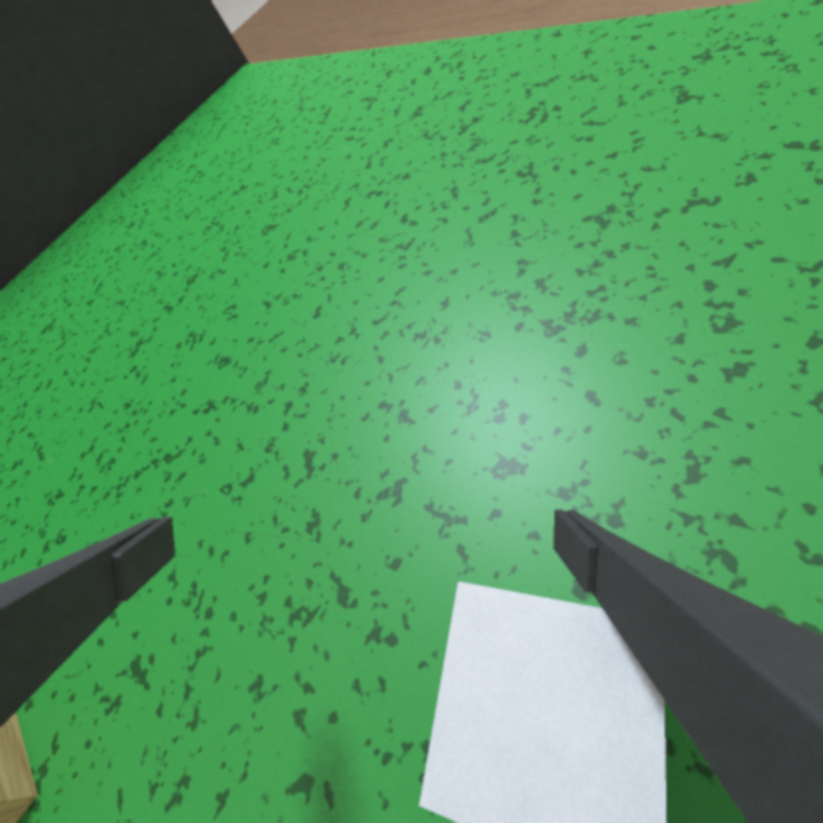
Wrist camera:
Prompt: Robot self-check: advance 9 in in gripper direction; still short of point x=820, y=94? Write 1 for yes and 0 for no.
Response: 0

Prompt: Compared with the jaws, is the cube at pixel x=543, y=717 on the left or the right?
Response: right

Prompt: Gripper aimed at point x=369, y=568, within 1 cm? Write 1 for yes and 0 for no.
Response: 0

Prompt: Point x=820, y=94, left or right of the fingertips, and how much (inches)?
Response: right by 7.3

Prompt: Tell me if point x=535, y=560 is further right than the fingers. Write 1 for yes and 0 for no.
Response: 1

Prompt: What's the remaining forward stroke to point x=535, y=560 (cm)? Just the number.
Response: 2.6

